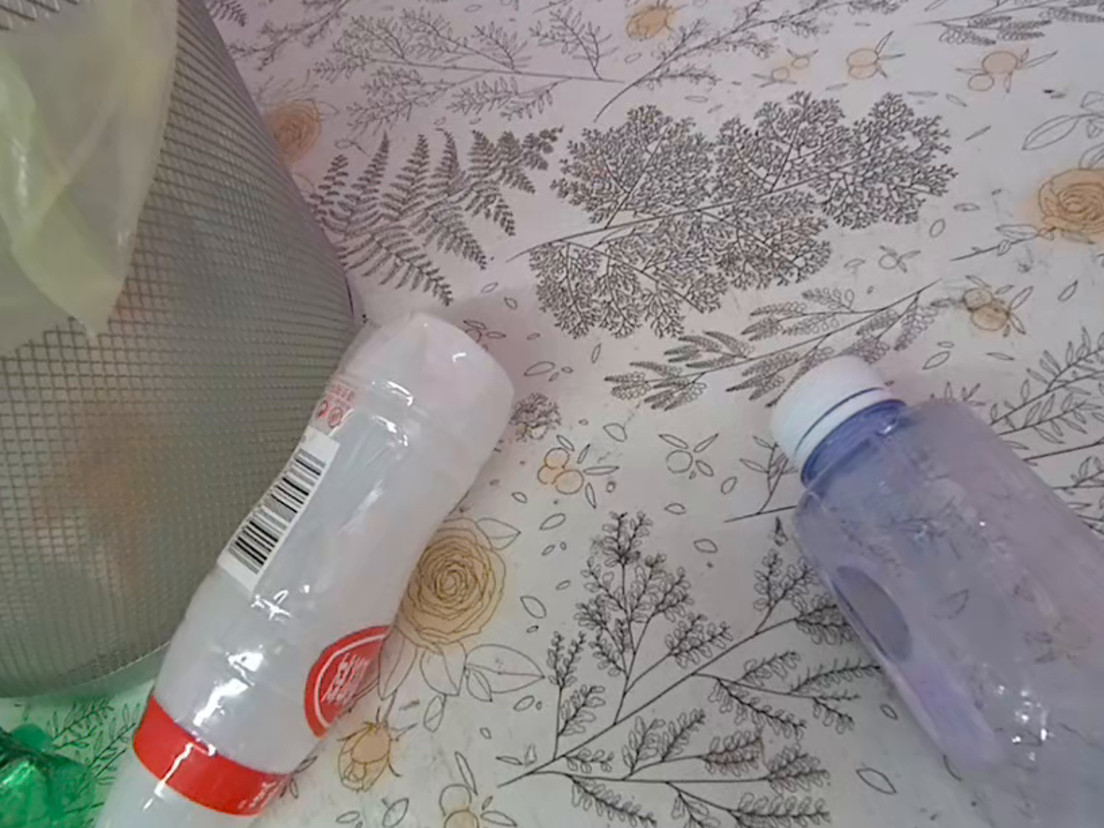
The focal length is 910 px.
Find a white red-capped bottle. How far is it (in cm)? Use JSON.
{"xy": [295, 600], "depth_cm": 25.3}
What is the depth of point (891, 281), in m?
0.307
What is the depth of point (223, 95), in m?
0.243
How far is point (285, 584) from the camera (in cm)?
25.3
